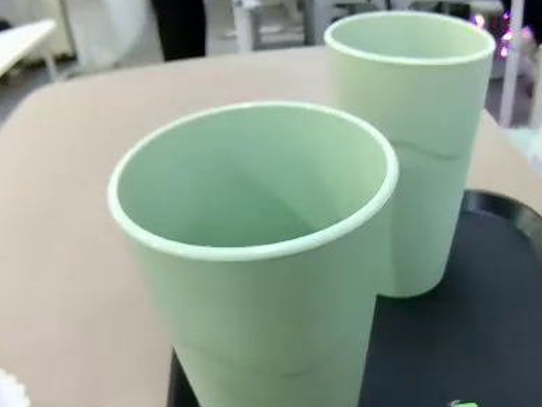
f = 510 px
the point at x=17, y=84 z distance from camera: 350 cm.
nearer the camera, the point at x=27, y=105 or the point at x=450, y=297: The point at x=450, y=297.
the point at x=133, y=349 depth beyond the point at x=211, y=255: 18 cm.
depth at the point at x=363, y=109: 24 cm.
